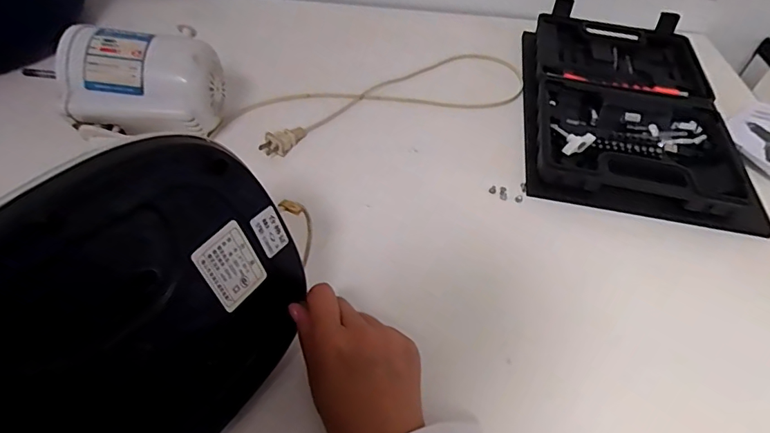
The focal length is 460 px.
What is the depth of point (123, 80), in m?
0.418
